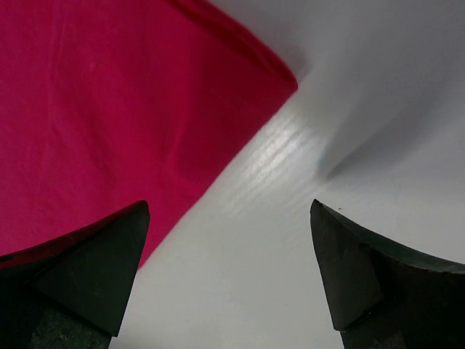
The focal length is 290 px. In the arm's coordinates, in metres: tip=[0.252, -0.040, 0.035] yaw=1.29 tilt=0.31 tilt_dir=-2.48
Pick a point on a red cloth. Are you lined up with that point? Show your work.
Red cloth: at (131, 98)
Spot straight below the gripper: (240, 178)
Gap right in the image ≈ -0.056 m
Gap up in the image ≈ 0.045 m
Image right, in the arm's axes = (cos(yaw), sin(yaw)) = (cos(1.29), sin(1.29)) = (0.277, 0.961)
Image up, in the arm's axes = (-sin(yaw), cos(yaw)) = (-0.961, 0.277)
Move = gap right * image right + gap up * image up = -0.056 * (0.277, 0.961) + 0.045 * (-0.961, 0.277) = (-0.059, -0.041) m
Goal = tip + move = (0.252, -0.040) + (-0.059, -0.041) = (0.193, -0.081) m
Distance to move = sqrt((-0.059)^2 + (-0.041)^2) = 0.072 m
Lined up (within 0.02 m)? 0.072 >= 0.02, so no
